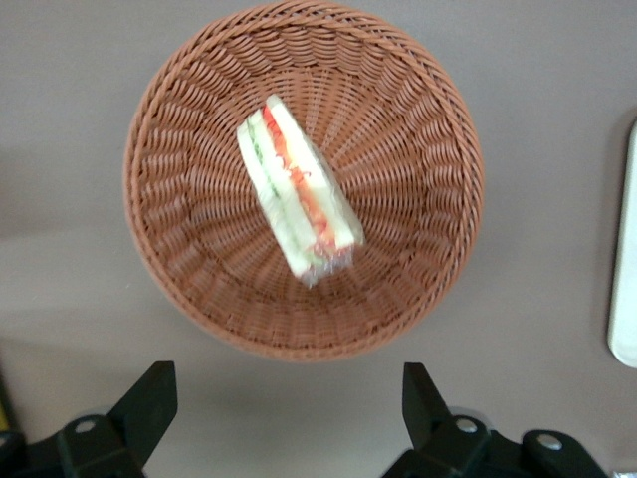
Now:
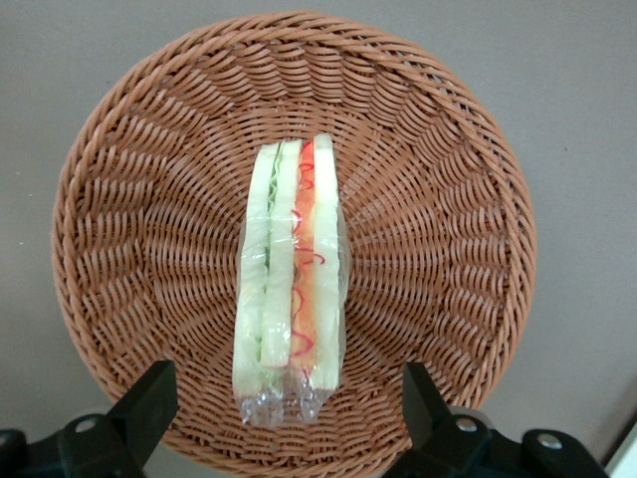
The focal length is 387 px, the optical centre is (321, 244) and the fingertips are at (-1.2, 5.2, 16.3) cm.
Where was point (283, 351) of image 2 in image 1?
[310, 236]
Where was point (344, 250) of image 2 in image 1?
[323, 162]
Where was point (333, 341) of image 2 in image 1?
[338, 215]
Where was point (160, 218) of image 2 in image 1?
[202, 217]
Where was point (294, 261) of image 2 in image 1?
[292, 184]
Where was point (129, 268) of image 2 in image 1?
[201, 261]
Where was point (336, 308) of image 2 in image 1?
[331, 196]
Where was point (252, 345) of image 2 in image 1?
[291, 244]
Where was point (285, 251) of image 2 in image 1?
[283, 181]
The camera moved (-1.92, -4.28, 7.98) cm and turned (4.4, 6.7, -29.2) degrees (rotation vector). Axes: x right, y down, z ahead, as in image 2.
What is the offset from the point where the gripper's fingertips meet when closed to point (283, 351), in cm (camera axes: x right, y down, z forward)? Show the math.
In image 1: (310, 236)
Lens distortion: small
Without the rotation = (310, 236) rotated by (-4.4, -6.7, 29.2) degrees = (264, 249)
Shift in y = 249 − 351 = -102 px
Pixels from centre = 249 − 244 = 5 px
Depth = (focal length × move down − pixels from centre × move ahead) ÷ shift = (387 × (-4.28) − 5 × 7.98) ÷ (-102) = (-1656.36 − 39.9) ÷ (-102) = -1696.26 ÷ (-102) = 16.6 cm
Right of the camera = (x − centre x) × depth ÷ focal length = (283 − 321) × 16.6 ÷ 387 = -1.6 cm
Down from the camera = (y − centre y) × depth ÷ focal length = (351 − 244) × 16.6 ÷ 387 = 4.6 cm
Offset = (right, down, depth) − fingertips = (-1.6, 4.6, 16.6) − (-1.2, 5.2, 16.3) = (-0.4, -0.6, 0.3) cm
Between the fingers? yes
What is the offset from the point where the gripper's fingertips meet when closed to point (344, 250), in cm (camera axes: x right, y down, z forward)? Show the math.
In image 1: (323, 162)
Lens distortion: small
Without the rotation = (323, 162) rotated by (-4.4, -6.7, 29.2) degrees = (312, 191)
Shift in y = 191 − 250 = -59 px
Pixels from centre = 191 − 244 = -53 px
Depth = (focal length × move down − pixels from centre × move ahead) ÷ shift = (387 × (-4.28) − (-53) × 7.98) ÷ (-59) = (-1656.36 − (-422.94)) ÷ (-59) = -1233.42 ÷ (-59) = 20.9 cm
Right of the camera = (x − centre x) × depth ÷ focal length = (344 − 321) × 20.9 ÷ 387 = 1.2 cm
Down from the camera = (y − centre y) × depth ÷ focal length = (250 − 244) × 20.9 ÷ 387 = 0.3 cm
Offset = (right, down, depth) − fingertips = (1.2, 0.3, 20.9) − (-1.2, 5.2, 16.3) = (2.4, -4.9, 4.6) cm
Between the fingers? no
